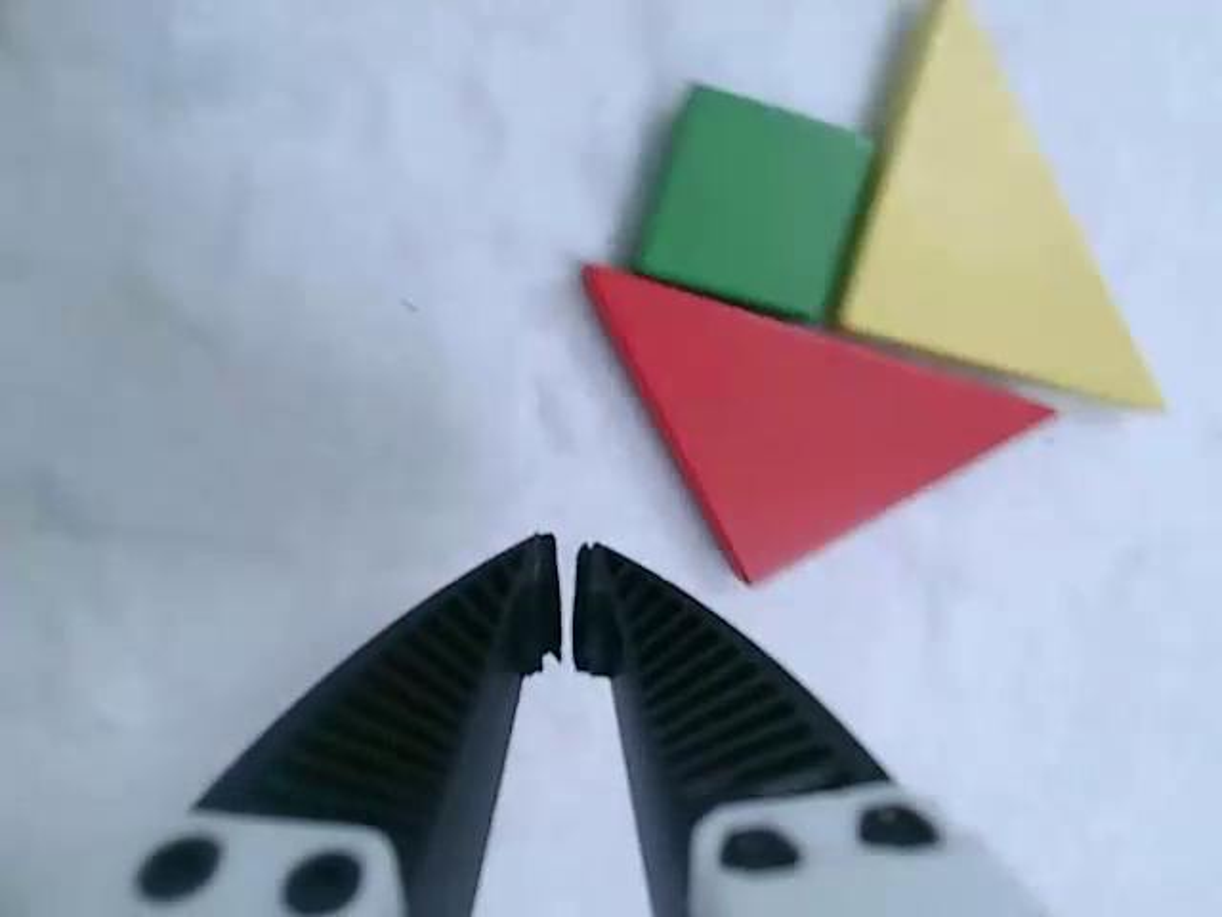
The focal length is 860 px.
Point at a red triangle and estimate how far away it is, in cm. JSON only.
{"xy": [802, 423], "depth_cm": 15.9}
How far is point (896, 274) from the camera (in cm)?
16.1
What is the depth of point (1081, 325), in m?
0.165
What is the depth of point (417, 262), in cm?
15.8
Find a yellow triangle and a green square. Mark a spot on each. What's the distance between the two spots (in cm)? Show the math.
Yellow triangle: at (984, 251), depth ~ 16.3 cm
Green square: at (758, 201), depth ~ 16.2 cm
Offset across the image ~ 4.3 cm
Depth offset = 16.3 - 16.2 = 0.1 cm
Straight-line distance = sqrt(offset across the image**2 + depth offset**2) = sqrt(4.3**2 + 0.1**2) = 4.3 cm
